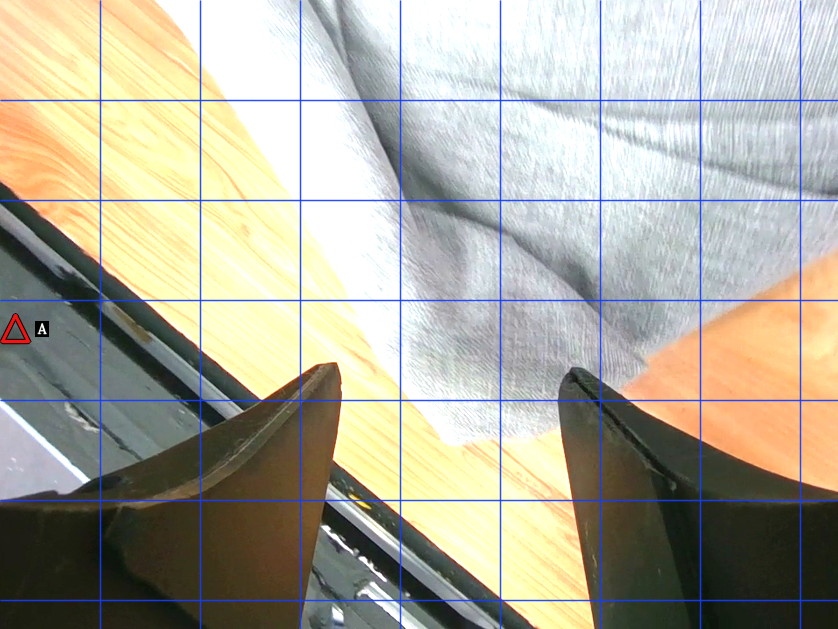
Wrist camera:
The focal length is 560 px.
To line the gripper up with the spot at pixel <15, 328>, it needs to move twenty-five centimetres to the left.
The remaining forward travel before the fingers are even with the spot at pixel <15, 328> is twelve centimetres.
